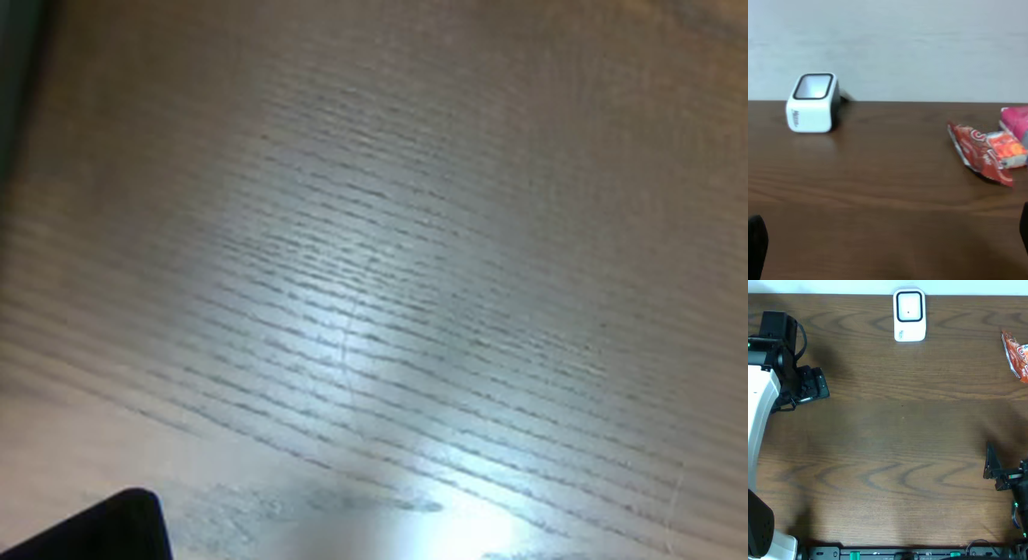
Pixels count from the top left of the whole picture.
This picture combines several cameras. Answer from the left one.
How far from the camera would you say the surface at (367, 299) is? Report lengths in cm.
26.5 centimetres from the camera.
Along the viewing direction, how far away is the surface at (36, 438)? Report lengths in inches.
I'd estimate 11.9 inches.
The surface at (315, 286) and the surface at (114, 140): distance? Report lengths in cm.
Around 7.7 centimetres, point to point.
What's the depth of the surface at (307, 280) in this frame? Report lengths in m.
Maybe 0.266 metres.
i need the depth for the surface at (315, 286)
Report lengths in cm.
Roughly 26.7 centimetres.
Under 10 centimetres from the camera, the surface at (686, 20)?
No.
